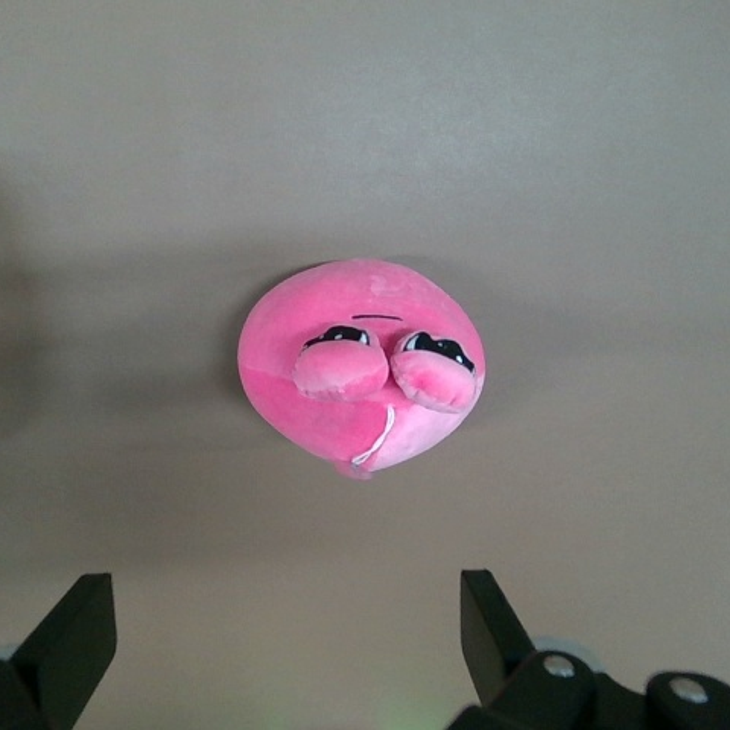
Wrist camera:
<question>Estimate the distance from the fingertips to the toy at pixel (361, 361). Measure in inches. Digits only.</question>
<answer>7.0</answer>
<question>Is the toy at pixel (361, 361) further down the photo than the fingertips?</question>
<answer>no</answer>
